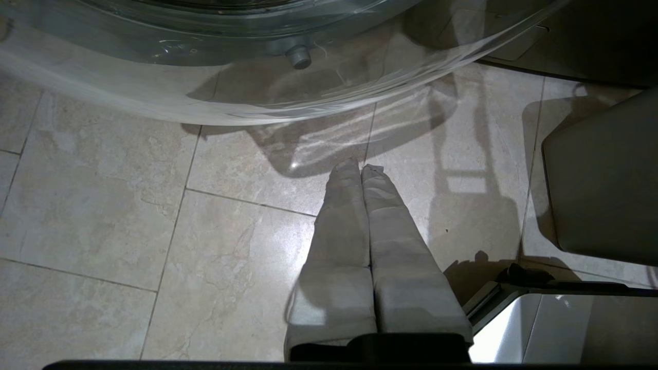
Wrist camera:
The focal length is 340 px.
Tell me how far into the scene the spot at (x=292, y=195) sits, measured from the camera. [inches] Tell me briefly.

About 26.4 inches from the camera.

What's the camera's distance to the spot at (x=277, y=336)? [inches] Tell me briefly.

Roughly 25.3 inches from the viewpoint.

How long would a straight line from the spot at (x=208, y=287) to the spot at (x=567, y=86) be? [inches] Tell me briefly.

roughly 33.4 inches

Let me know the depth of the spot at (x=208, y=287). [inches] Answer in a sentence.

The camera is 25.6 inches from the spot at (x=208, y=287).

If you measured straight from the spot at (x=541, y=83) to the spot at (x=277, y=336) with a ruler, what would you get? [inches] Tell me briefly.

About 29.6 inches, straight-line.

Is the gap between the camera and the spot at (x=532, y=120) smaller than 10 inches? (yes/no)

no

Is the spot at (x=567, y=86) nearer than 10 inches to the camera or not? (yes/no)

no

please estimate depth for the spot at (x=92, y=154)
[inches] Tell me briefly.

About 26.6 inches.

